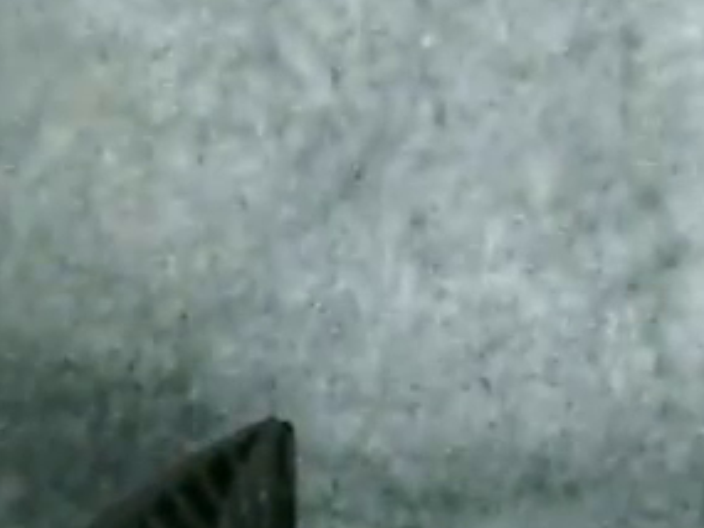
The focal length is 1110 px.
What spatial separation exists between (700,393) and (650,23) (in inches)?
1.87

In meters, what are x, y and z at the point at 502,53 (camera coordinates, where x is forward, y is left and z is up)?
(0.143, -0.019, 0.027)

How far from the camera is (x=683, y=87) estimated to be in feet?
0.46

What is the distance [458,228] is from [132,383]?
0.147 ft

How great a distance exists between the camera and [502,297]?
0.453 feet

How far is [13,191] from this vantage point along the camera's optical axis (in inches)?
5.62

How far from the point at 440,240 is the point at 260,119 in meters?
0.03

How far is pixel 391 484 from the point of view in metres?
0.14

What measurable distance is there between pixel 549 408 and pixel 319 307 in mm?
31

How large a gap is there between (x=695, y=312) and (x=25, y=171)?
0.09m

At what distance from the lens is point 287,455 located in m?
0.12

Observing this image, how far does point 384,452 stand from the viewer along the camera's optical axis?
0.446 feet

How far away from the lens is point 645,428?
135 millimetres

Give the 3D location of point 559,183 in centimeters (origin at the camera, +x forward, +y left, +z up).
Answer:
(14.0, -2.6, 1.0)

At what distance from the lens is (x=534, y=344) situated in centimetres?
13.7

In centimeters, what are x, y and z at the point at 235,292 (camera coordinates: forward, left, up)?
(14.0, 1.5, -0.4)

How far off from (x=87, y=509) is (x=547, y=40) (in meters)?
0.08

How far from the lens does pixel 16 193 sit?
0.468 feet
